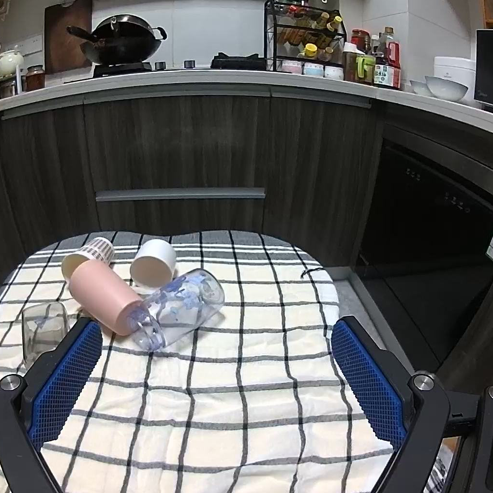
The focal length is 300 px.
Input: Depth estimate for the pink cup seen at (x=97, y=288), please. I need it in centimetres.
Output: 37.7 centimetres
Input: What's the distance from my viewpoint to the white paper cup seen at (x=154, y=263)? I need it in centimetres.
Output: 44.0 centimetres
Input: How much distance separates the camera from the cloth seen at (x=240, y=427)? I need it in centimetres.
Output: 26.6 centimetres
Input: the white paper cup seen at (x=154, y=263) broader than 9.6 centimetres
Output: no
